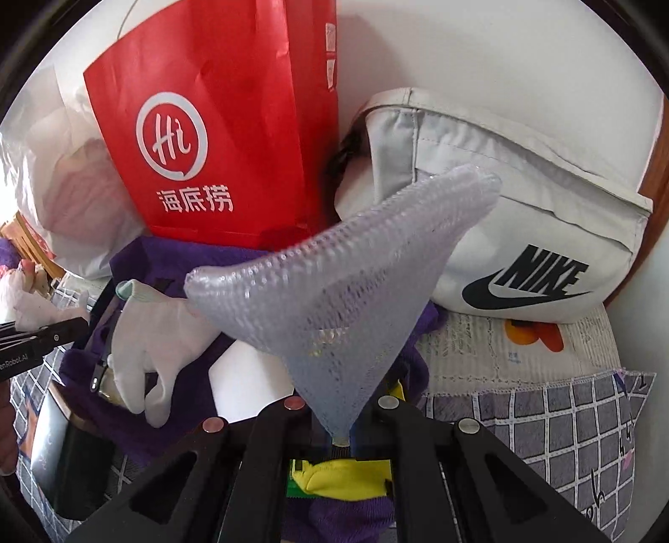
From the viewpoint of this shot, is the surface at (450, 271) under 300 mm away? Yes
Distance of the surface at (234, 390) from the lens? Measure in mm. 139 mm
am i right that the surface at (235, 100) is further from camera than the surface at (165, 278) No
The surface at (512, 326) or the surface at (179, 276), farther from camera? The surface at (179, 276)
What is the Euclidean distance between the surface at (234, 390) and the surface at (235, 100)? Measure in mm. 189 mm
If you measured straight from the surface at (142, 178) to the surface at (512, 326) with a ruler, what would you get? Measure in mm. 410 mm
